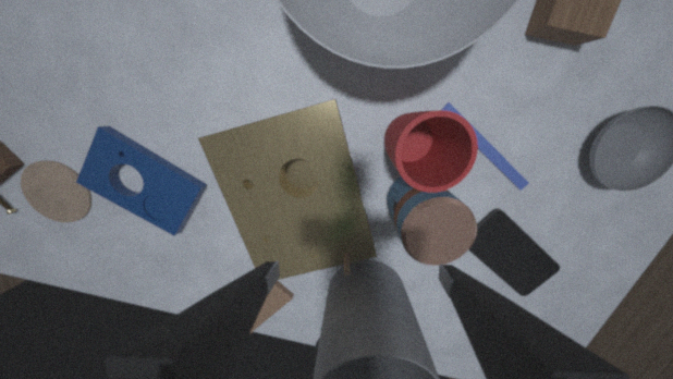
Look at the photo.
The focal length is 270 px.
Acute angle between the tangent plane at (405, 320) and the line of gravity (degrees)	3°
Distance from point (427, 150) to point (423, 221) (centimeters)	11.9 cm
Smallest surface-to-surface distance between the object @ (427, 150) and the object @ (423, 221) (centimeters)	0.6 cm
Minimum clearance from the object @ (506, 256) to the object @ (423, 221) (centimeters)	5.7 cm
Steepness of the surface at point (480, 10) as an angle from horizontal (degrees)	64°
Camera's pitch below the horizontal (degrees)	73°
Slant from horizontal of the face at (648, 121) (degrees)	40°
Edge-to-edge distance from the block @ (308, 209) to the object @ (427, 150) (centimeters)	4.2 cm
